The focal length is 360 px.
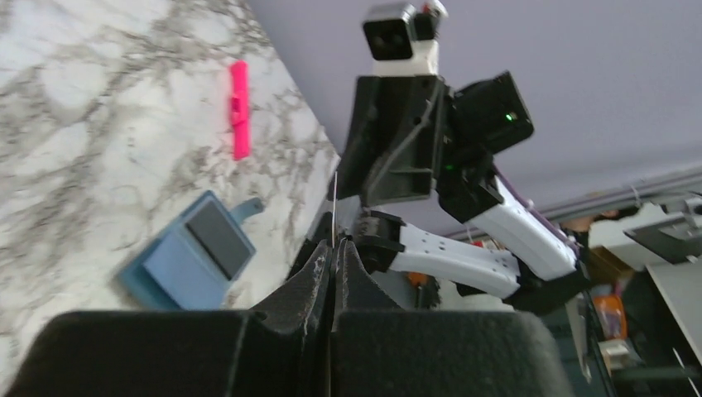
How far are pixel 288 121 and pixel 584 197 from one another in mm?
645

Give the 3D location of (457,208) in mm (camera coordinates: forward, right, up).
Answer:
(440, 126, -8)

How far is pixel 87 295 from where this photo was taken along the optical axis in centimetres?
29.9

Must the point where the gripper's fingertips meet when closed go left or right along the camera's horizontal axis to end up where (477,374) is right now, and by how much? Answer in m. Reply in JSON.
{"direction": "right", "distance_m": 0.018}

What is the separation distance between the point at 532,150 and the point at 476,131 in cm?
44.2

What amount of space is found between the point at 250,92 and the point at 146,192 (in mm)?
263

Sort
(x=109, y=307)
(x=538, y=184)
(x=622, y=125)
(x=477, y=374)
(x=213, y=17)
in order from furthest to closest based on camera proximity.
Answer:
(x=538, y=184)
(x=622, y=125)
(x=213, y=17)
(x=109, y=307)
(x=477, y=374)

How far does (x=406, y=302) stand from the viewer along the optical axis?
856 mm

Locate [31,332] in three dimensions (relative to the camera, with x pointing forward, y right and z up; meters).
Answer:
(0.262, -0.239, -0.096)

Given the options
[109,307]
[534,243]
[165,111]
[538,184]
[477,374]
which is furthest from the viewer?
[538,184]

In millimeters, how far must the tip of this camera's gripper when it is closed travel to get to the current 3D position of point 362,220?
396

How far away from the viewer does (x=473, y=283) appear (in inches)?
21.29

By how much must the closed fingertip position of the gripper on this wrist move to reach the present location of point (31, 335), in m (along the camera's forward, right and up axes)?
(0.113, -0.231, -0.079)

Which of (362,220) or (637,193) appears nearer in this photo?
(362,220)

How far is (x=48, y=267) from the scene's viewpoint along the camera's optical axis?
11.07 inches

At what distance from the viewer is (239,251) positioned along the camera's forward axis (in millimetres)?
445

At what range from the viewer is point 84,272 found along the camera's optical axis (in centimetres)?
30.2

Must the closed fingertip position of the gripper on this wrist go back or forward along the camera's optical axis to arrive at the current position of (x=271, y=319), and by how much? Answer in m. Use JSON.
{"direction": "back", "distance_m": 0.080}

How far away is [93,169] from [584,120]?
0.78 meters

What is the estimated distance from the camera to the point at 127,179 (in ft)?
1.17

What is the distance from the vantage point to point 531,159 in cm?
74.5

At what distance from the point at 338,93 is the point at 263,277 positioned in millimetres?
423

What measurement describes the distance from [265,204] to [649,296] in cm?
306.4

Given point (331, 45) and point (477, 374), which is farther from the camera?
point (331, 45)

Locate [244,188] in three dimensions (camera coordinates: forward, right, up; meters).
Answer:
(0.499, -0.153, 0.019)

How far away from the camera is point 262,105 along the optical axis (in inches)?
23.06
